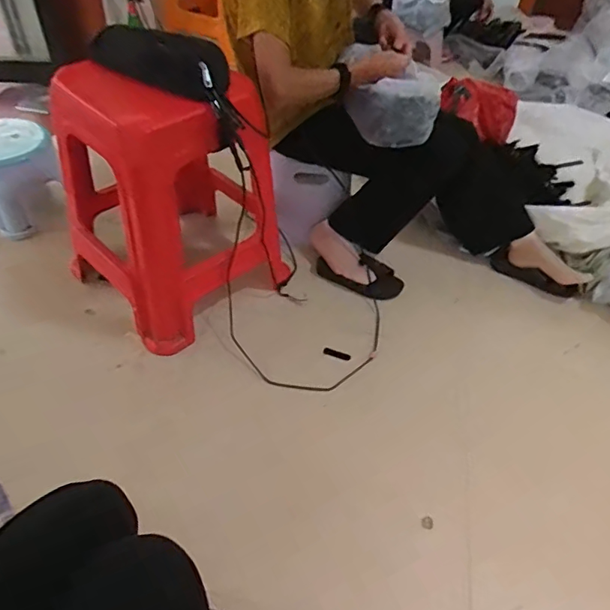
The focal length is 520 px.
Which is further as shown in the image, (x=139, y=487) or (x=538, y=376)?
(x=538, y=376)

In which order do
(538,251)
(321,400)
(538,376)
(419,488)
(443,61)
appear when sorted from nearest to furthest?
(419,488), (321,400), (538,376), (538,251), (443,61)

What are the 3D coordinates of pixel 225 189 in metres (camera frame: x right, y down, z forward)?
(-0.191, -0.277, 1.244)

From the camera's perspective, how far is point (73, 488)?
1.730 ft

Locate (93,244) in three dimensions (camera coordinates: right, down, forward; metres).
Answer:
(-0.438, -0.126, 1.074)

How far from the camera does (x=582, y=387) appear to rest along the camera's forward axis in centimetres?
114.7

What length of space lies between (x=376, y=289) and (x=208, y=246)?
44.6 cm

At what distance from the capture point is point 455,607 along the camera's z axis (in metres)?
0.803

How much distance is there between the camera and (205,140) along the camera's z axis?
0.882m

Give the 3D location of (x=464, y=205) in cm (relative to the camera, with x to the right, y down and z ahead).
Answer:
(41.0, -25.7, 133.4)

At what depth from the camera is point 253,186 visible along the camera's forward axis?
1.080 metres

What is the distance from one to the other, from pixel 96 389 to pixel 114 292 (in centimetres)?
21.1

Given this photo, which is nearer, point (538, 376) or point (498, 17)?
point (538, 376)

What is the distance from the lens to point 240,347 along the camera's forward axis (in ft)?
3.532

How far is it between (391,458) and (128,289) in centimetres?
62.3

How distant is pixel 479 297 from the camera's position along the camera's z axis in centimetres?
122.8

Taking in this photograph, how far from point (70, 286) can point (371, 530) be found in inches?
31.59

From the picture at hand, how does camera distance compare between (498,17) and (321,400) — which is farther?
(498,17)

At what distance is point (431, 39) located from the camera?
2.065 metres

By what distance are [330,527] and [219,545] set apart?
0.184 metres

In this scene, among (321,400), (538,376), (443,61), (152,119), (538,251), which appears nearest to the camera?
(152,119)

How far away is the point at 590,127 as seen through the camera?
139.3cm

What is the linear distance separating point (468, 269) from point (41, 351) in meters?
0.979
